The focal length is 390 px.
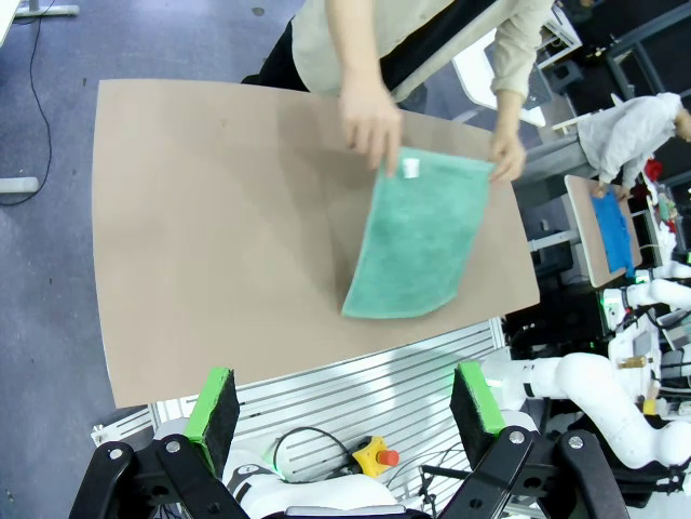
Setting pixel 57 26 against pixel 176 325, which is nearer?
pixel 176 325

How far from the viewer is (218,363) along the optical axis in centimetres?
61.7

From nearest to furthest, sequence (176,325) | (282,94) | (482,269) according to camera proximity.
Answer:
(176,325), (282,94), (482,269)

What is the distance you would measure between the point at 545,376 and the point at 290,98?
37.54 inches

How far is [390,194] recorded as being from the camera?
66.2 centimetres

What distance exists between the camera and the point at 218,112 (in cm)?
71.5

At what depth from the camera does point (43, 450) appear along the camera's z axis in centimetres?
99.9

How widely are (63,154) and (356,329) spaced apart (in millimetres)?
1394

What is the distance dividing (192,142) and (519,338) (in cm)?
219.5

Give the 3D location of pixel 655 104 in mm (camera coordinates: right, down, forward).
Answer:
(1547, -802, 1367)

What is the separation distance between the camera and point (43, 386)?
1.065 metres

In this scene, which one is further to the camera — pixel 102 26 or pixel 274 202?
pixel 102 26

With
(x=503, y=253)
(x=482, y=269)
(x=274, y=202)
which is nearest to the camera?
(x=274, y=202)

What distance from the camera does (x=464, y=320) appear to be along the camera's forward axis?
37.11 inches

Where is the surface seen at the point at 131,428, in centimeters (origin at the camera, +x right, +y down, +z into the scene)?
(-71.8, 54.7, 111.4)

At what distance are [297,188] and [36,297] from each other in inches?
44.17

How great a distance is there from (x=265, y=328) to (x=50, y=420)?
1.080m

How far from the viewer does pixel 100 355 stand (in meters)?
1.213

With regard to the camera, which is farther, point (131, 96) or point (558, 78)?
point (558, 78)

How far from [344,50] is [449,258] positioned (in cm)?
46.8

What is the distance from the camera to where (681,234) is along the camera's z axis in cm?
298.4

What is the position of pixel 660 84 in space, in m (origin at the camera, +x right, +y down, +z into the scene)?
(3.721, -2.132, 3.126)

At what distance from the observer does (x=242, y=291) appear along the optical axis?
66.8cm
